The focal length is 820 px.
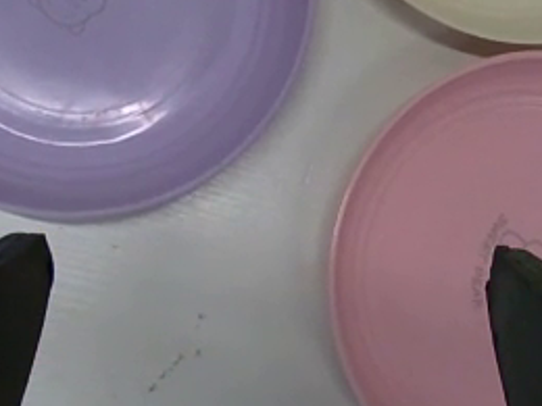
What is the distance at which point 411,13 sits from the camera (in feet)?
1.22

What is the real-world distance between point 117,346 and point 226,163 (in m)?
0.09

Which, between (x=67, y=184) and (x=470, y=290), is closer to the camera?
(x=67, y=184)

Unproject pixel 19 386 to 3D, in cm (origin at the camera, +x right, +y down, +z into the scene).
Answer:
(-4.2, 3.1, 13.9)

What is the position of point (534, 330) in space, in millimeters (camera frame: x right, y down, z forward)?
(38, 18, 119)

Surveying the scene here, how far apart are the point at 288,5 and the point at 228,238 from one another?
10.4 cm

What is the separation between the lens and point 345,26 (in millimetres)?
366

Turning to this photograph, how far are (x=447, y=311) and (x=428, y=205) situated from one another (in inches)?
1.91

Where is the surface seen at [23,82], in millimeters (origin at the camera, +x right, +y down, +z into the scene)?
(-104, -51, 346)

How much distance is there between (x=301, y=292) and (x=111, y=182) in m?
0.10

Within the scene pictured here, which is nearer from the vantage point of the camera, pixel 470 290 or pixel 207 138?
pixel 207 138

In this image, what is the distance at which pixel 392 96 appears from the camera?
0.37m

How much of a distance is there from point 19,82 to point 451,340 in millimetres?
220

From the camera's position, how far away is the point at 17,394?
0.14 metres

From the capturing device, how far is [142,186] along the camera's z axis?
1.129ft

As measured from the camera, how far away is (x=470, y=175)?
0.37 meters

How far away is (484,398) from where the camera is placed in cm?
37.1

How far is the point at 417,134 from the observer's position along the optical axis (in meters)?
0.37

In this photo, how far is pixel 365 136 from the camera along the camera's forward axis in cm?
36.7

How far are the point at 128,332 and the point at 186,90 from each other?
0.11 metres
